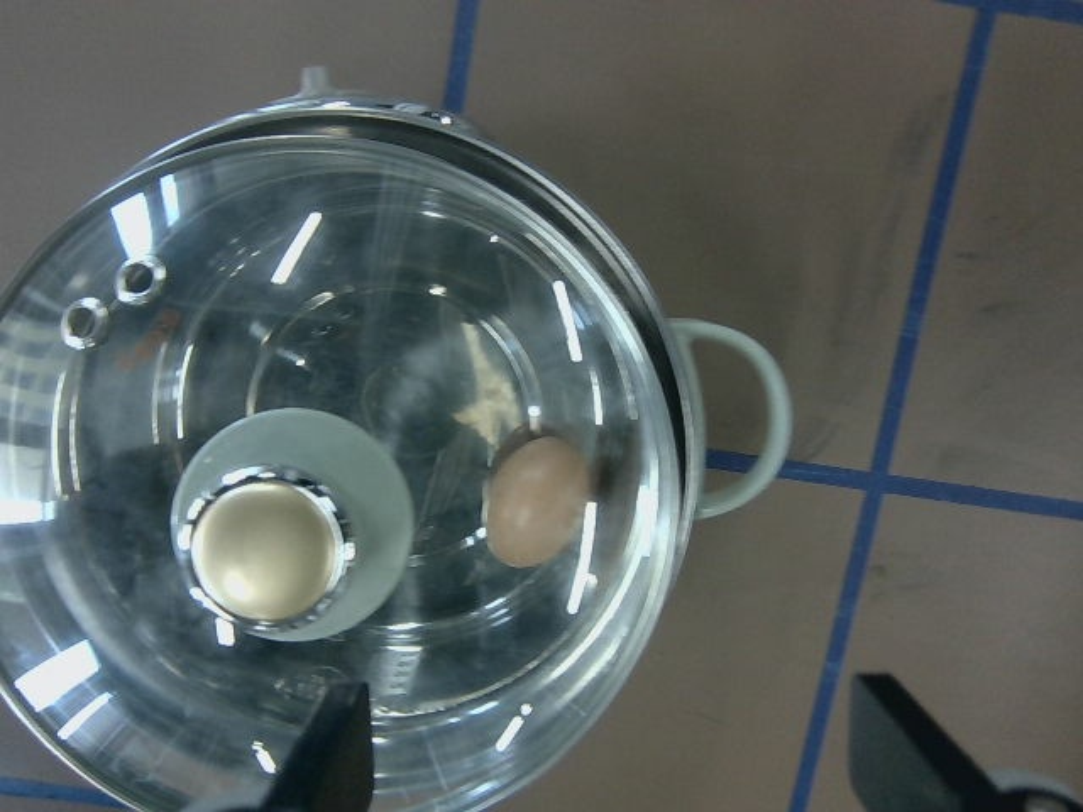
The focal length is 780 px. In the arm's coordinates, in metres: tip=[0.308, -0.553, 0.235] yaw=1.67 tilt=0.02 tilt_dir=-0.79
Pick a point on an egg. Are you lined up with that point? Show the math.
Egg: pixel (538, 489)
Where the gripper would land: (582, 512)
Offset right in the picture ≈ -0.016 m
Offset up in the picture ≈ 0.009 m
Picture right, in the arm's axes = (cos(yaw), sin(yaw)) = (cos(1.67), sin(1.67)) = (-0.099, 0.995)
Picture up, in the arm's axes = (-sin(yaw), cos(yaw)) = (-0.995, -0.099)
Move = offset right * picture right + offset up * picture up = -0.016 * (-0.099, 0.995) + 0.009 * (-0.995, -0.099) = (-0.007, -0.017) m
Goal = tip + move = (0.308, -0.553) + (-0.007, -0.017) = (0.301, -0.570) m
Distance to move = sqrt((-0.007)^2 + (-0.017)^2) = 0.018 m
Lined up (within 0.02 m)? 0.018 < 0.02, so yes
